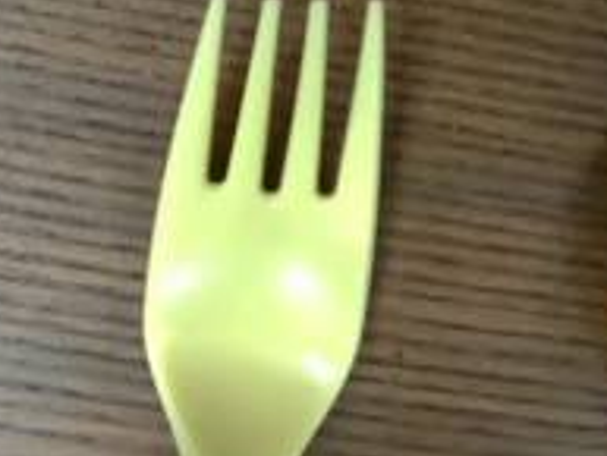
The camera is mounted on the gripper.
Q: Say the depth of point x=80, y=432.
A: about 5.2 in
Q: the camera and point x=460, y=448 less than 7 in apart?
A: yes
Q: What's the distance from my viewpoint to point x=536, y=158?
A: about 4.7 in
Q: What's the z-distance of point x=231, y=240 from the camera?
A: about 4.6 in
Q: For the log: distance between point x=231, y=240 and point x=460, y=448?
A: about 1.7 in
